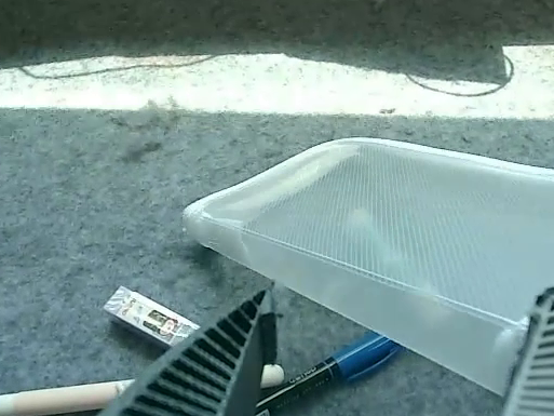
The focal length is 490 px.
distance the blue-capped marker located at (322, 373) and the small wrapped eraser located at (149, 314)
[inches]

approximately 3.8in

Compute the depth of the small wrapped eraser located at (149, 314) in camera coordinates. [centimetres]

approximately 26.6cm

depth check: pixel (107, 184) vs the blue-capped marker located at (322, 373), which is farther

pixel (107, 184)

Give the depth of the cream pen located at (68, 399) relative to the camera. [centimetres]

approximately 24.4cm

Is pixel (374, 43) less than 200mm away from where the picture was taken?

no

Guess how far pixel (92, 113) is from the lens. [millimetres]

approximately 381mm

